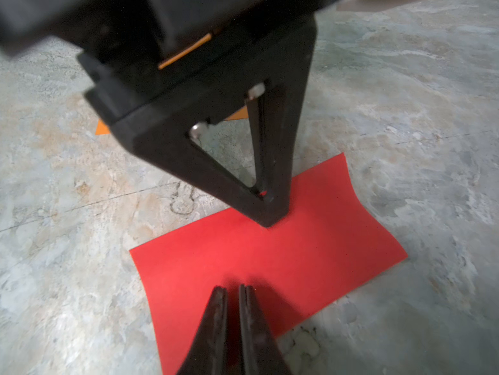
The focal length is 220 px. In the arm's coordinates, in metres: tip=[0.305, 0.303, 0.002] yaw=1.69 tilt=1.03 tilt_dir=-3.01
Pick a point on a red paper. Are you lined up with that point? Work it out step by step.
Red paper: at (298, 256)
Going straight down, the gripper lands at: (230, 303)
Error right in the picture ≈ 0.033 m
Error up in the picture ≈ 0.018 m
Picture right, in the arm's axes = (cos(yaw), sin(yaw)) = (cos(1.69), sin(1.69)) = (-0.119, 0.993)
Picture up, in the arm's axes = (-sin(yaw), cos(yaw)) = (-0.993, -0.119)
Move = error right × picture right + error up × picture up = 0.033 × (-0.119, 0.993) + 0.018 × (-0.993, -0.119) = (-0.022, 0.031) m
Target = tip + move = (0.305, 0.303) + (-0.022, 0.031) = (0.283, 0.334) m
Distance to move = √((-0.022)² + 0.031²) = 0.038 m
Lined up (within 0.02 m)? 0.038 ≥ 0.02, so no
